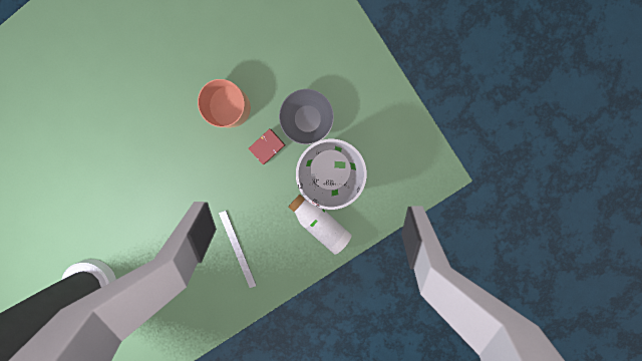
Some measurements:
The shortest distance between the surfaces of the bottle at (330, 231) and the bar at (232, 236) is 114 mm.
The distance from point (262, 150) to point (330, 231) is 177 mm.
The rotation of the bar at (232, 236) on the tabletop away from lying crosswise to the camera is 70 deg.
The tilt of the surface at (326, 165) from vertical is 90 deg.
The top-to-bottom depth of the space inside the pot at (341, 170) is 81 mm.
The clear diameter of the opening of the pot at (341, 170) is 96 mm.
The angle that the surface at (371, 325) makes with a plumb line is 90 deg.
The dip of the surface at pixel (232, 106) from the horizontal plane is 0 deg.
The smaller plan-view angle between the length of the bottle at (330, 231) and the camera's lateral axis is 42 deg.
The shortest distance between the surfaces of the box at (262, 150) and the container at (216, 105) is 38 mm.
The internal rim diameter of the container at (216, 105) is 71 mm.
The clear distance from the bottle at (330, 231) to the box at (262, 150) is 79 mm.
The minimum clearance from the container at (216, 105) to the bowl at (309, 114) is 54 mm.
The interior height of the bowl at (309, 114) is 32 mm.
